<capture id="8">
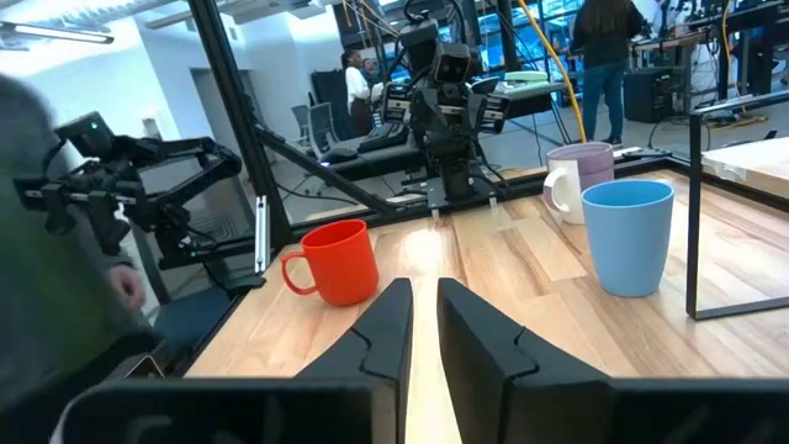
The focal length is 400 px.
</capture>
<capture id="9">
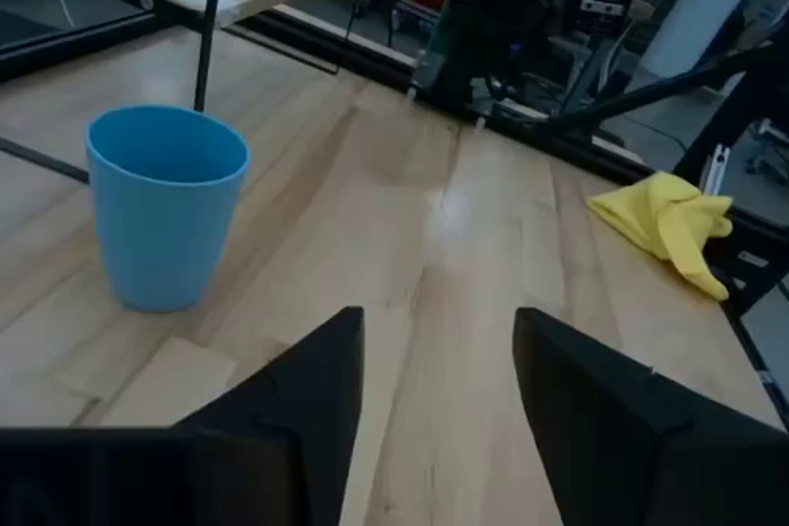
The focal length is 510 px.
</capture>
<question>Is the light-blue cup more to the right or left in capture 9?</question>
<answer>left</answer>
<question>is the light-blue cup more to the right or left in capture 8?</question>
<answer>right</answer>
